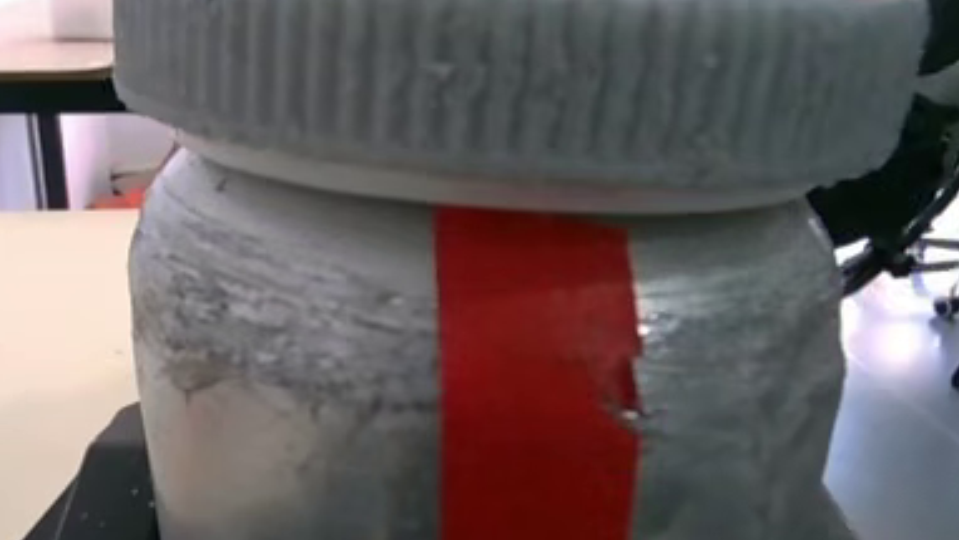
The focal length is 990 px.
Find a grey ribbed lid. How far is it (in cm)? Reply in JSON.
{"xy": [739, 109], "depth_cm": 5.5}
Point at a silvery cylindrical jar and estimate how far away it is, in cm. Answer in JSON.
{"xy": [350, 141], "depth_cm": 5.5}
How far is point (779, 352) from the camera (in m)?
0.06
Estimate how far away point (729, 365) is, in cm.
5.7
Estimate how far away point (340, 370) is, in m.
0.06
